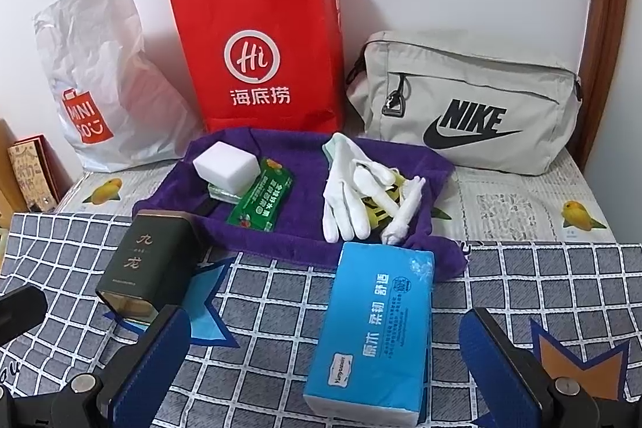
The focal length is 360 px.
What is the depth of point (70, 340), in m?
0.325
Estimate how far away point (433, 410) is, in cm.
26.0
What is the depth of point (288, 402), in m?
0.281
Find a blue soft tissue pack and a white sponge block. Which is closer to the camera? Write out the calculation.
Blue soft tissue pack: pixel (376, 333), depth ~ 26.6 cm
White sponge block: pixel (224, 162), depth ~ 43.5 cm
Comparison: 26.6 < 43.5
Closer to the camera: blue soft tissue pack
